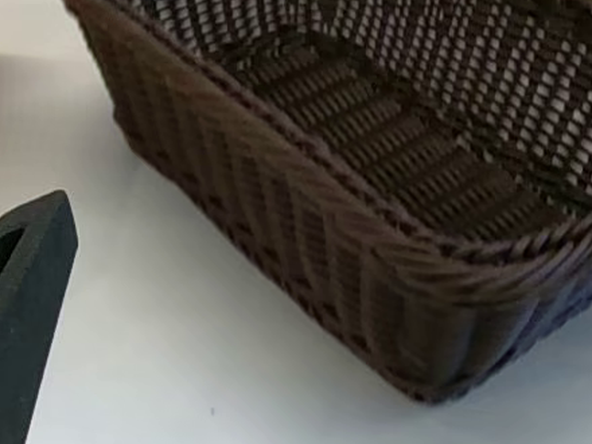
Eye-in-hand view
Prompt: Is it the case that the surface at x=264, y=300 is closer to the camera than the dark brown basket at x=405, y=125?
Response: yes

